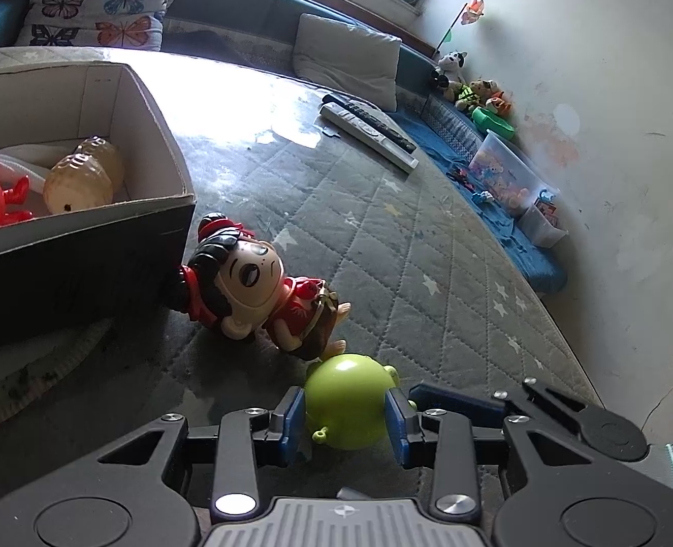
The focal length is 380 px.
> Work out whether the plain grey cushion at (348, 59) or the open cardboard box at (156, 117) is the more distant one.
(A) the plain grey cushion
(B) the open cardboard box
(A)
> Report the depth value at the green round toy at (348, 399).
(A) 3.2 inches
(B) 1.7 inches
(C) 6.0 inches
(C)
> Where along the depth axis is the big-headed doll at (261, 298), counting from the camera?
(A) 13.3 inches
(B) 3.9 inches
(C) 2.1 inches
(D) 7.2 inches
(D)
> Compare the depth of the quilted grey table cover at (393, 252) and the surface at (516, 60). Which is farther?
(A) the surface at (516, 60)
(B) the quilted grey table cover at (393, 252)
(A)
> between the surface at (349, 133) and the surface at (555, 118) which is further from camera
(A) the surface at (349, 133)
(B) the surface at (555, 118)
(B)
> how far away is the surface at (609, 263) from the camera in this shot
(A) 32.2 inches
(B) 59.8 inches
(B)
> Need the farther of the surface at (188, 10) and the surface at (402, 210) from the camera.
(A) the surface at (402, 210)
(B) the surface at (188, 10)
(B)
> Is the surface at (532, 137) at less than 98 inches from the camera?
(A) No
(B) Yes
(B)
